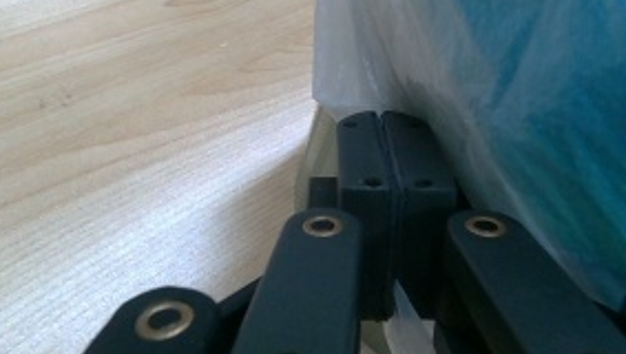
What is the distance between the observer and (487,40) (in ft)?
0.28

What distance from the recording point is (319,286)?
0.06m

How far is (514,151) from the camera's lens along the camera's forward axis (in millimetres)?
85

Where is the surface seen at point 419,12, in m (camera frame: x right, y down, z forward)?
(0.022, -0.034, 0.097)

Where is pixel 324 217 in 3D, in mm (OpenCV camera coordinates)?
(2, 7, 77)

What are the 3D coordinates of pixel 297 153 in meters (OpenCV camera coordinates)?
(-0.007, -0.012, 0.241)

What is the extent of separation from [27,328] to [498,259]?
176mm

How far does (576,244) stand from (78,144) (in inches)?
7.91

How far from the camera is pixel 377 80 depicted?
4.95 inches

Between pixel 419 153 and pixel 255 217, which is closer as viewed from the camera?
pixel 419 153

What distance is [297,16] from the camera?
284mm

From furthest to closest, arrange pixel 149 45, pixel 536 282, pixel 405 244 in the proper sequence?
pixel 149 45 > pixel 405 244 > pixel 536 282

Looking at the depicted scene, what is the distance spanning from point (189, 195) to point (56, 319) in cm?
6.8

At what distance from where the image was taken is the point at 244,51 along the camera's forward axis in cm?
26.2

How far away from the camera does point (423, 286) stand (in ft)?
0.29

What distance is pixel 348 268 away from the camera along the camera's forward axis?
66 millimetres

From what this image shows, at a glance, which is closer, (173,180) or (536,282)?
(536,282)

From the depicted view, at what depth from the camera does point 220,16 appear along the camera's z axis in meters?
0.27

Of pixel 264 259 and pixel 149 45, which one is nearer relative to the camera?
pixel 264 259

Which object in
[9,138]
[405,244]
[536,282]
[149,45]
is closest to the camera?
[536,282]

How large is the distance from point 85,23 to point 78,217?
0.10 meters

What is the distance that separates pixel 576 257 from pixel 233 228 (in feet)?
0.51

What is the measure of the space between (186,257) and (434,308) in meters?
0.14
